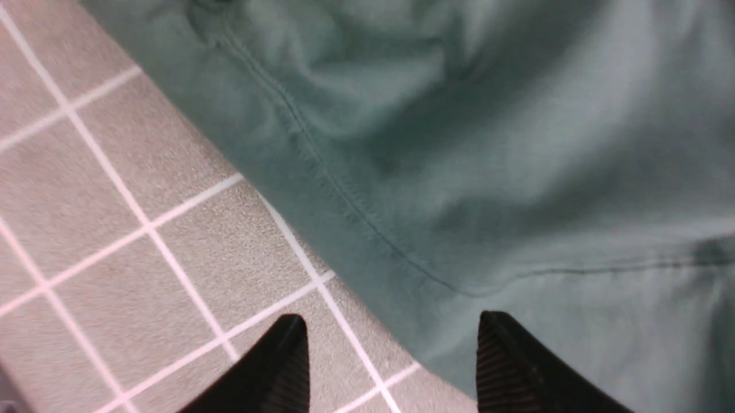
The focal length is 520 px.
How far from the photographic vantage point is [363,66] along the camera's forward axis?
0.627 ft

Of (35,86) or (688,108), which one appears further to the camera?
(688,108)

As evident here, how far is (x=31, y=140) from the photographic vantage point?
0.186 meters

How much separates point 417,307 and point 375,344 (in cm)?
2.4

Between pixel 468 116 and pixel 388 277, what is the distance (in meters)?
0.069

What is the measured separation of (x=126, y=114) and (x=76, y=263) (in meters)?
0.059

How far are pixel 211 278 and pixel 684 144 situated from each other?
19.5 cm

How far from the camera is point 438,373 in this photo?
0.694 ft

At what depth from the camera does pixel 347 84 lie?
0.625 ft

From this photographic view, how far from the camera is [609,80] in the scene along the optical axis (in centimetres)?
20.4

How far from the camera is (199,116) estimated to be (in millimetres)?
187

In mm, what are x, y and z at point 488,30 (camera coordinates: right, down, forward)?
(41, -69, 194)

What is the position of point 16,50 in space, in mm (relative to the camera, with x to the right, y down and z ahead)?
(-125, -57, 180)

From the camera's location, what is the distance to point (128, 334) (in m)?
0.201

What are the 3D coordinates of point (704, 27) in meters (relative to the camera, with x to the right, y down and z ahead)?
(0.129, -0.075, 0.207)

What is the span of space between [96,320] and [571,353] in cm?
19.0

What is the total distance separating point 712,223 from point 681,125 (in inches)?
1.66

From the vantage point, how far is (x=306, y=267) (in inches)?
8.01

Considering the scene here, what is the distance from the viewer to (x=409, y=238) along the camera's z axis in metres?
0.200
